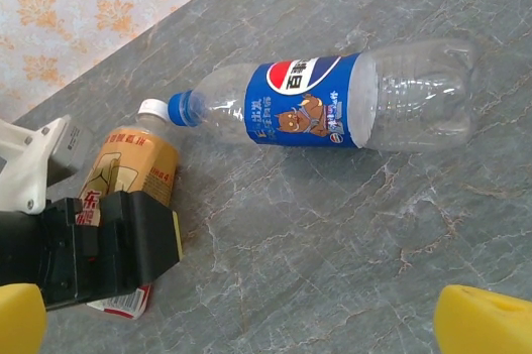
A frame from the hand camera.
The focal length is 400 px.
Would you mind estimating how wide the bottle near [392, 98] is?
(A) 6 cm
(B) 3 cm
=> A
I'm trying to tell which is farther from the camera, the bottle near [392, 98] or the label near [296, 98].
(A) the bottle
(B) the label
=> B
